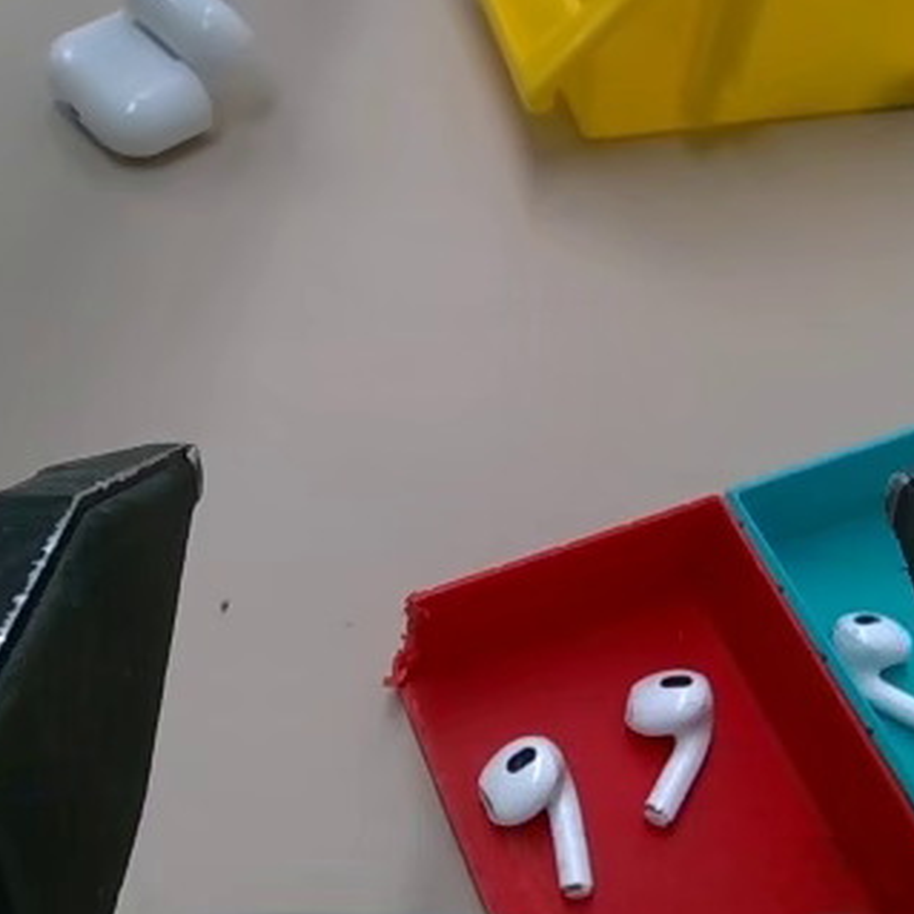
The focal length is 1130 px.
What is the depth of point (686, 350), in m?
0.292
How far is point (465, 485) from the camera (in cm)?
26.2
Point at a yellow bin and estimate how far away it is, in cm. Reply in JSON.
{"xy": [651, 10], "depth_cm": 29.9}
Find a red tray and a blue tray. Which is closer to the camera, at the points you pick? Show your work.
Red tray: pixel (800, 832), depth ~ 21.6 cm
Blue tray: pixel (812, 517), depth ~ 25.2 cm
Depths: 21.6 < 25.2
Closer to the camera: red tray
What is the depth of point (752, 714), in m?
0.230
